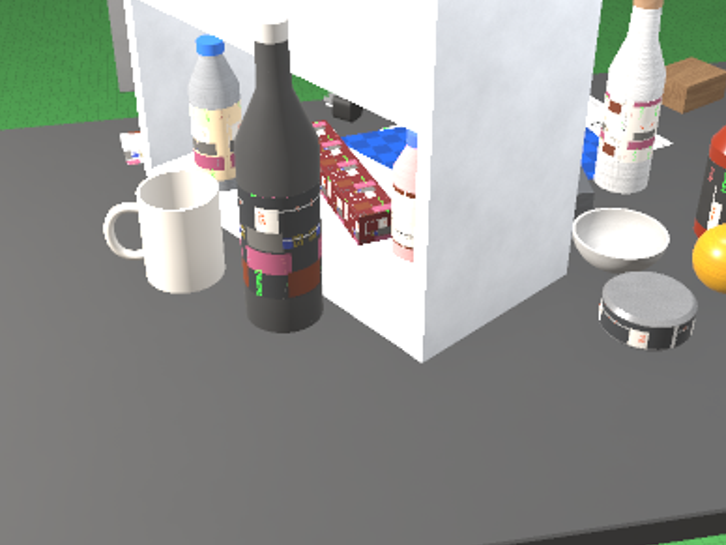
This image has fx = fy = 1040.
How far back from the lens is the surface at <638, 193>?
119 cm
How far back from the lens is the can @ <648, 311>?
96 cm
How far back from the lens is the surface at <682, 201>?
118 cm
How far back from the lens is the surface at <352, 214>?
107 cm
How far back from the lens is the surface at <281, 34>?
84 cm
How far back from the lens is the surface at <14, 182>?
121 cm
Tell me the distance between the camera and the surface at <281, 319>.
98 cm
